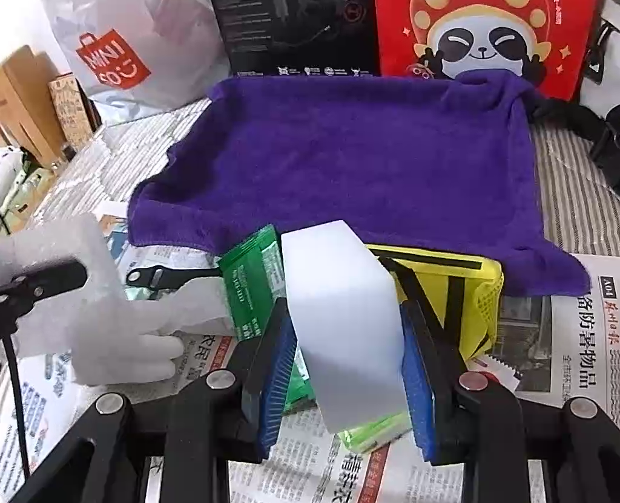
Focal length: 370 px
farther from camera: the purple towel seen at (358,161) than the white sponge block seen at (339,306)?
yes
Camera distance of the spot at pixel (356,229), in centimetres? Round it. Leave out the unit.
30
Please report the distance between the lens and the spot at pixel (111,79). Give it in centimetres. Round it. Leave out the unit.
41
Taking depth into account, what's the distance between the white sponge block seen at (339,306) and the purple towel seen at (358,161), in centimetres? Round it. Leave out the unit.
26
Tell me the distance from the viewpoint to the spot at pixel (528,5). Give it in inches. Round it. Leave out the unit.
10
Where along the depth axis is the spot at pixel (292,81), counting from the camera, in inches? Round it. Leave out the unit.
16
